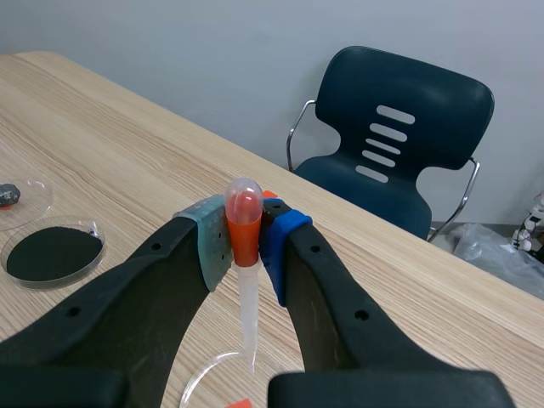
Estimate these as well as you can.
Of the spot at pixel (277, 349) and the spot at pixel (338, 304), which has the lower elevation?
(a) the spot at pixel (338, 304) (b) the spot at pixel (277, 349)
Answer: b
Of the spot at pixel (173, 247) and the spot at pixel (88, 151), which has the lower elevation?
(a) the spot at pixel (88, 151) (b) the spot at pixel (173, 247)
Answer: a
